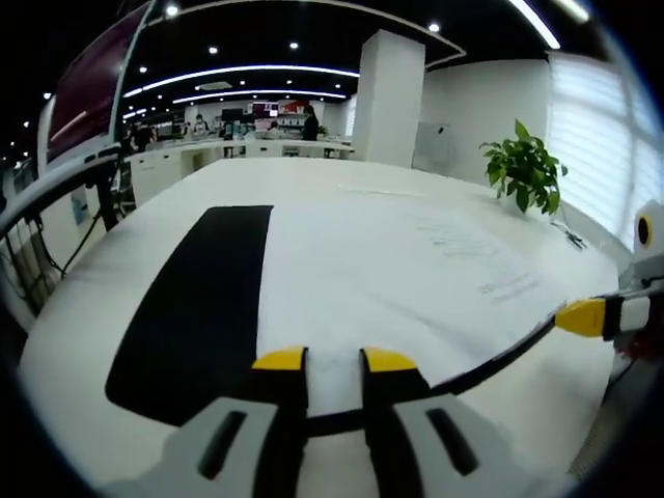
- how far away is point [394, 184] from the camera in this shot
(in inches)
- About 24.3 in.
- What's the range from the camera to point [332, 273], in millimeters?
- It's roughly 193 mm from the lens.
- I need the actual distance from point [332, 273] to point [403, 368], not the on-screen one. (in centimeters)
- They're about 12.2 cm apart.
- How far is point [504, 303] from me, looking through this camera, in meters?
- It's 0.161 m away.
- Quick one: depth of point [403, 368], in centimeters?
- The camera is 7.7 cm from point [403, 368].
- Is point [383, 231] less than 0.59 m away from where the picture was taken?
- yes
